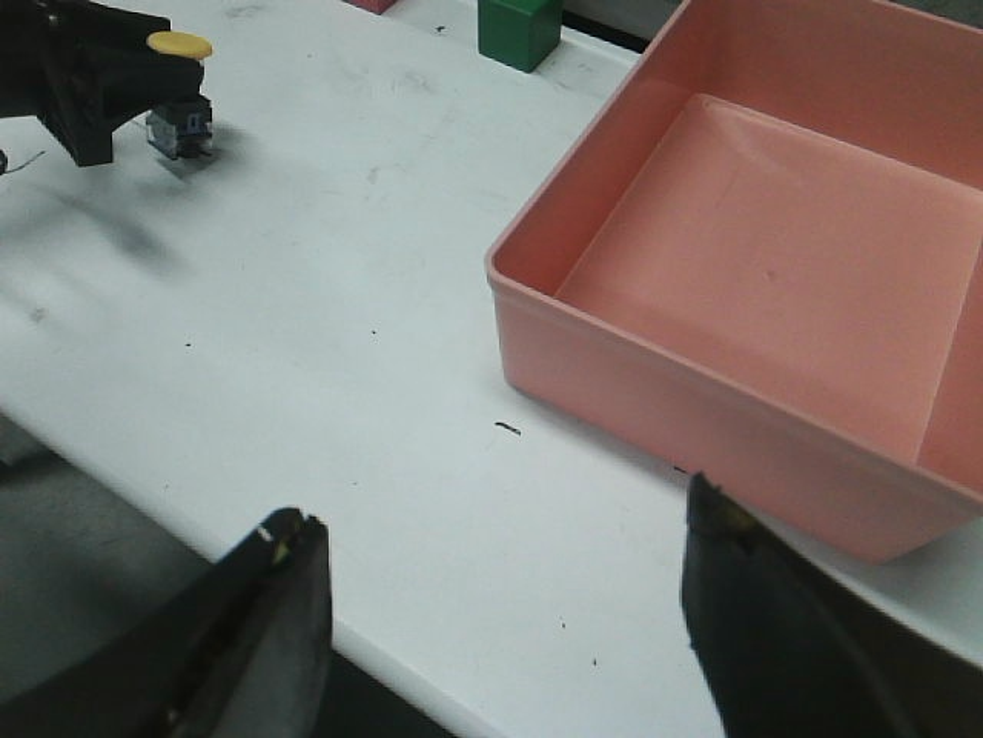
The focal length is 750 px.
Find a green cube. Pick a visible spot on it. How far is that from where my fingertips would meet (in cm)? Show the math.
Where the fingertips would meet: pixel (506, 558), depth ≈ 11.7 cm
Green cube: pixel (516, 29), depth ≈ 56.4 cm
Ahead = object depth − fingertip depth = 56.4 − 11.7 = 44.7 cm
Right of the fingertips ≈ 1.9 cm
Down from the fingertips ≈ -27.0 cm
Straight-line distance = √(ahead² + right² + down²) = √(44.7² + 1.9² + (-27.0)²) = 52.3 cm
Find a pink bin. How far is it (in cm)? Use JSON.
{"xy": [739, 280], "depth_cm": 47.1}
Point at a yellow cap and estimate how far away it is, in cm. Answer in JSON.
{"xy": [165, 42], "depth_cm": 45.7}
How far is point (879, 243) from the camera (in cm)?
49.0
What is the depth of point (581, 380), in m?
0.377
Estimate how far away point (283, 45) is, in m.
0.604
